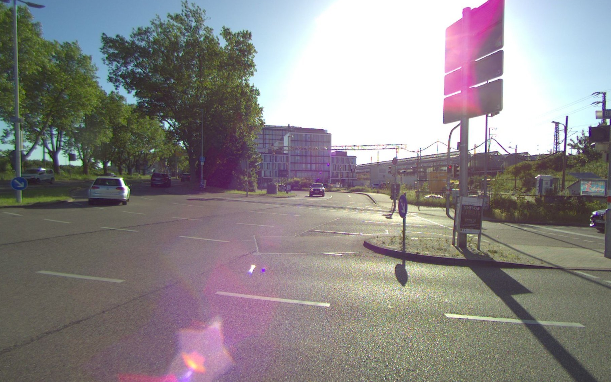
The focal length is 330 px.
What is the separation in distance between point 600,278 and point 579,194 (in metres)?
18.8

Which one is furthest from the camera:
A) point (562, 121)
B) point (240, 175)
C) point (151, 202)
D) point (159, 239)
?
point (240, 175)

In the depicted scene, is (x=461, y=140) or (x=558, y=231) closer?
(x=461, y=140)

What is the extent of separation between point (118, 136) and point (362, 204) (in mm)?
67035

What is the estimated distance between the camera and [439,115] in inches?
370

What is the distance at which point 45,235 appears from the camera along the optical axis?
7.79 m

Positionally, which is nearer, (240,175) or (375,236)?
(375,236)

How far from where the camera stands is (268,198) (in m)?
28.3

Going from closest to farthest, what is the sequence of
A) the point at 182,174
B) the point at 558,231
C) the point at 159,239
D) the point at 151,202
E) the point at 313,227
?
the point at 159,239
the point at 313,227
the point at 558,231
the point at 151,202
the point at 182,174

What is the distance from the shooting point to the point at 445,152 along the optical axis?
857 inches

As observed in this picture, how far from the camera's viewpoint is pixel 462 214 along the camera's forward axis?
26.9ft

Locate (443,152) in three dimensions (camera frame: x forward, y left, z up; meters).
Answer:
(22.03, -9.14, 2.44)

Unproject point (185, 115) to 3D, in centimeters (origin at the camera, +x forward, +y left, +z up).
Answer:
(3783, 1363, 824)

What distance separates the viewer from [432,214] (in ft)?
65.6

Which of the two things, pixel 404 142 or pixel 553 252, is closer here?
pixel 553 252

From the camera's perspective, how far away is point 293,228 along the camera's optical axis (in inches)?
417

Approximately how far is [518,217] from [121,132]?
8099 centimetres

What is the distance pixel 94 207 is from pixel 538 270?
52.7 ft

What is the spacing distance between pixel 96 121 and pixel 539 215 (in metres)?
71.7

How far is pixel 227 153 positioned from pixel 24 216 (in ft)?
105

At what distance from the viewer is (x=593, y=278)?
591 centimetres

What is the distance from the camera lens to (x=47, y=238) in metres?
7.40

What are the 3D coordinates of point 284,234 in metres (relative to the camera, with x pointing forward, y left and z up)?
(9.48, 0.59, -1.19)
